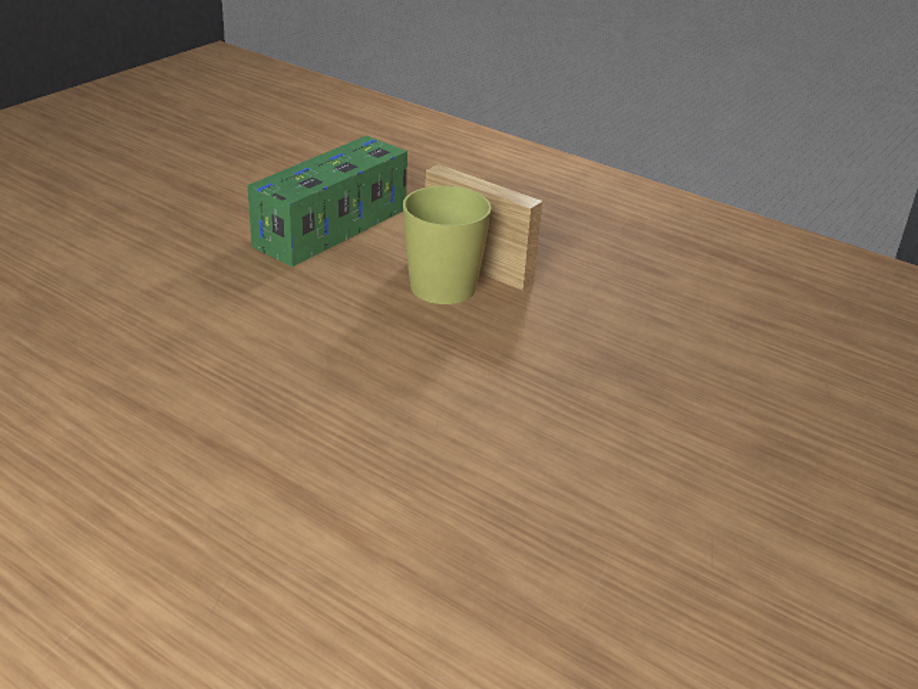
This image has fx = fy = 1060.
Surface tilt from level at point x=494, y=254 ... 90 deg
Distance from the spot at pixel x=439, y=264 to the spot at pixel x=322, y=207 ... 0.176 meters
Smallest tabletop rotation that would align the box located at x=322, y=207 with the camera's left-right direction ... 52 deg
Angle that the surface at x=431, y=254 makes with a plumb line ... 6 deg
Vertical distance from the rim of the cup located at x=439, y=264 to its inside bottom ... 0.098 meters
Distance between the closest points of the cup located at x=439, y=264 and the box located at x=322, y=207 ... 0.107 meters
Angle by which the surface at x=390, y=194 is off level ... 90 deg
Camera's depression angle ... 34 deg
